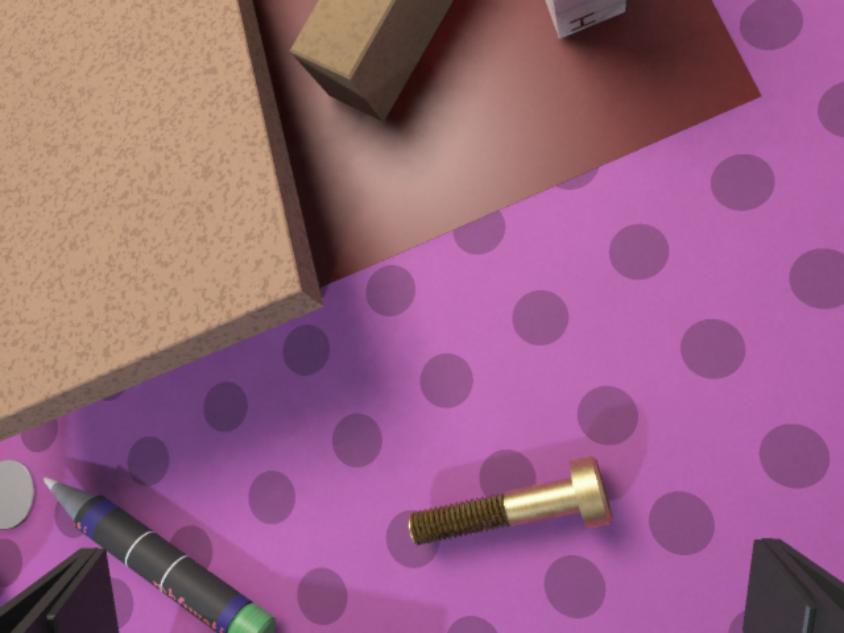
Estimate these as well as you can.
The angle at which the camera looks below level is 72 deg.
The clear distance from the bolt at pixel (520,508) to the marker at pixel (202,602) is 5.4 cm.
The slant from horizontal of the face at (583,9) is 90 deg.
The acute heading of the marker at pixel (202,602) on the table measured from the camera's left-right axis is 28 deg.
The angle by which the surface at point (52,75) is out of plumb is 79 deg.
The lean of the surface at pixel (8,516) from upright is 90 deg.
